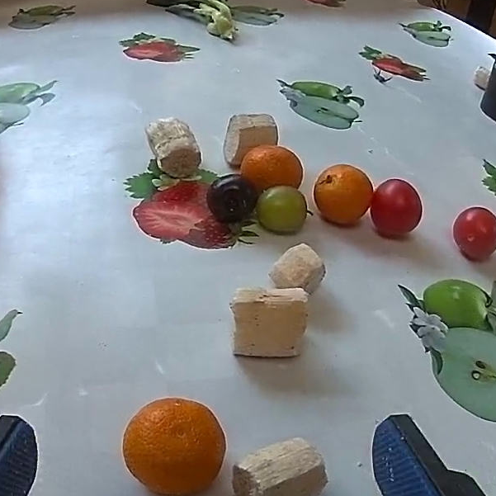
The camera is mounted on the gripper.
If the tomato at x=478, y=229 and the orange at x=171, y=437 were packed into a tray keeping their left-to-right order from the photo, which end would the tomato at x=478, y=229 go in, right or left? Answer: Right.
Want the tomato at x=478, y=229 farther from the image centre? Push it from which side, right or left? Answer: Left.
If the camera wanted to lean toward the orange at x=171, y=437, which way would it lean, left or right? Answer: Left.
